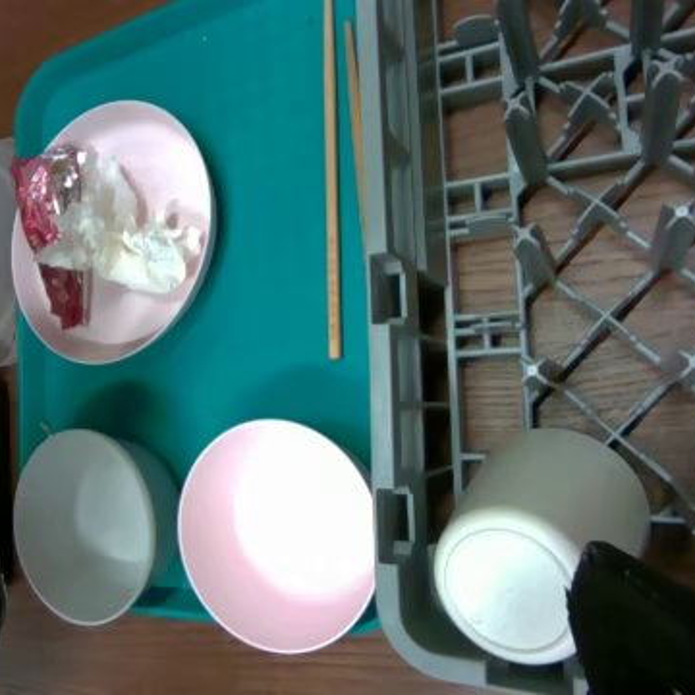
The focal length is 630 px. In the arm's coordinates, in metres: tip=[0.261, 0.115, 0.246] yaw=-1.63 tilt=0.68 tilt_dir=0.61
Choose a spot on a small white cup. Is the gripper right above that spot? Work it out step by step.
Small white cup: pixel (520, 551)
Going straight down, the gripper lands at: (483, 469)
Gap right in the picture ≈ 0.017 m
Gap up in the picture ≈ -0.023 m
Picture right, in the arm's axes = (cos(yaw), sin(yaw)) = (cos(-1.63), sin(-1.63)) = (-0.059, -0.998)
Picture up, in the arm's axes = (-sin(yaw), cos(yaw)) = (0.998, -0.059)
Move = gap right * picture right + gap up * picture up = 0.017 * (-0.059, -0.998) + (-0.023) * (0.998, -0.059) = (-0.024, -0.016) m
Target = tip + move = (0.261, 0.115) + (-0.024, -0.016) = (0.237, 0.099) m
Distance to move = sqrt((-0.024)^2 + (-0.016)^2) = 0.029 m
Lined up (within 0.02 m)? 0.029 >= 0.02, so no
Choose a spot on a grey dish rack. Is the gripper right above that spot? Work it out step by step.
Grey dish rack: pixel (676, 230)
Going straight down, the gripper lands at: (483, 469)
Gap right in the picture ≈ 0.070 m
Gap up in the picture ≈ 0.088 m
Picture right, in the arm's axes = (cos(yaw), sin(yaw)) = (cos(-1.63), sin(-1.63)) = (-0.059, -0.998)
Picture up, in the arm's axes = (-sin(yaw), cos(yaw)) = (0.998, -0.059)
Move = gap right * picture right + gap up * picture up = 0.070 * (-0.059, -0.998) + 0.088 * (0.998, -0.059) = (0.084, -0.075) m
Target = tip + move = (0.261, 0.115) + (0.084, -0.075) = (0.345, 0.040) m
Distance to move = sqrt(0.084^2 + (-0.075)^2) = 0.113 m
Lined up (within 0.02 m)? 0.113 >= 0.02, so no
